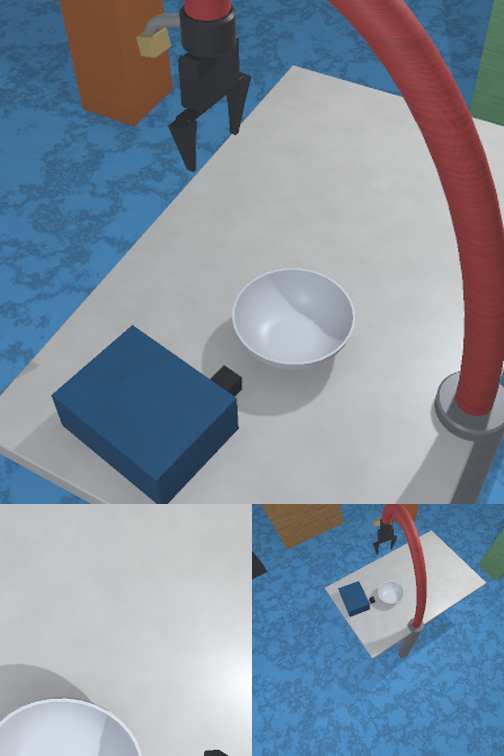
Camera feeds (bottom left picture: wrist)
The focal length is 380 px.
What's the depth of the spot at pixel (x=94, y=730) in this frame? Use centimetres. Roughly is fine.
Somewhere near 38 centimetres.
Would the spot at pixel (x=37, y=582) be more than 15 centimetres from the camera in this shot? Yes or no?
yes
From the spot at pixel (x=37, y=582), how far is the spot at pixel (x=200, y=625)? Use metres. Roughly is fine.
Looks like 0.17 metres.
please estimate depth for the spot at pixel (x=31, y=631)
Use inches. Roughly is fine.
I'd say 14 inches.
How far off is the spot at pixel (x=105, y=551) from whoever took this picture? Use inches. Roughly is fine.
Maybe 14 inches.
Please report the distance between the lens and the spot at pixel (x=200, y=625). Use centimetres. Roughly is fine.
Somewhere near 38 centimetres.
